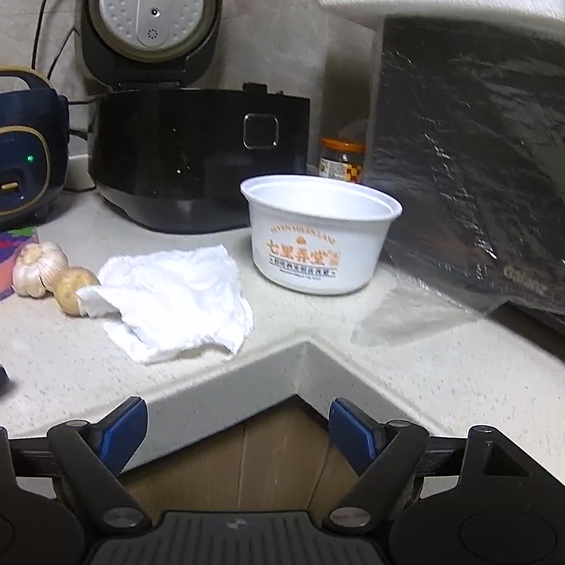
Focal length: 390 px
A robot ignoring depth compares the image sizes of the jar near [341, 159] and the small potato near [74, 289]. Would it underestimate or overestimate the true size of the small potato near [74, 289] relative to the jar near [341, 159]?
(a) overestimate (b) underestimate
(a) overestimate
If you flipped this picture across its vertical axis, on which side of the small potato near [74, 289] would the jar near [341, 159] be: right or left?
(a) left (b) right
(a) left
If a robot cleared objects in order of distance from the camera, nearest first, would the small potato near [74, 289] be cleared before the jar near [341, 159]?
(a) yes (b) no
(a) yes
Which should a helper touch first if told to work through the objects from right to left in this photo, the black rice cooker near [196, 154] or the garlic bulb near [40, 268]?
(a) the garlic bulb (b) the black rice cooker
(b) the black rice cooker
